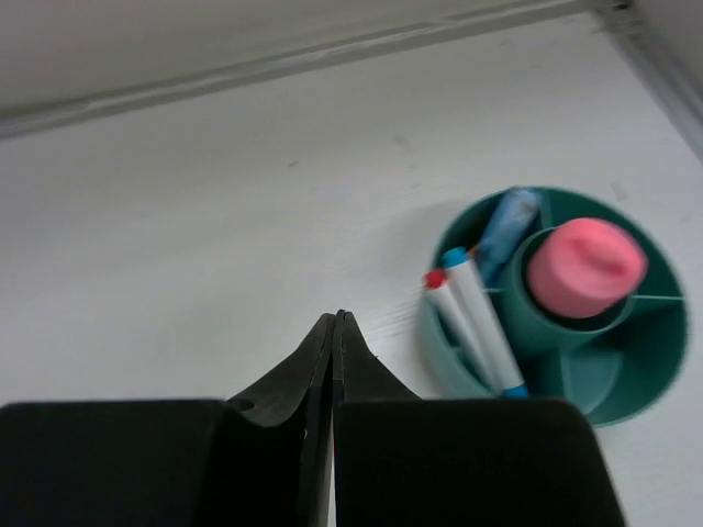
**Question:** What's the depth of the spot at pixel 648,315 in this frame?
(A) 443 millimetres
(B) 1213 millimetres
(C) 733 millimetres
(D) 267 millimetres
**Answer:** (D)

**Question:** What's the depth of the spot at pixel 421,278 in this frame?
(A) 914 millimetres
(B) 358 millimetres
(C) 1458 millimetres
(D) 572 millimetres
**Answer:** (B)

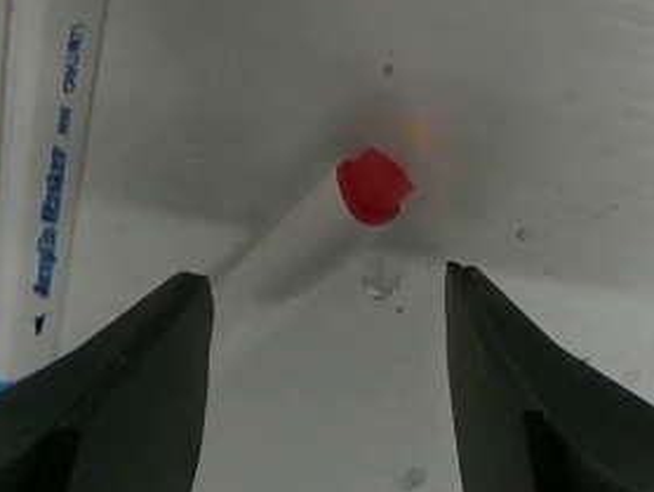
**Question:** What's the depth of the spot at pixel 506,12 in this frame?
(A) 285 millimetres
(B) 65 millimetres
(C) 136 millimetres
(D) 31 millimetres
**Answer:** (C)

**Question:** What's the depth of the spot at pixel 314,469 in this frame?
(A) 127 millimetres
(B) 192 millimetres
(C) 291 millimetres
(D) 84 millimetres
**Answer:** (B)

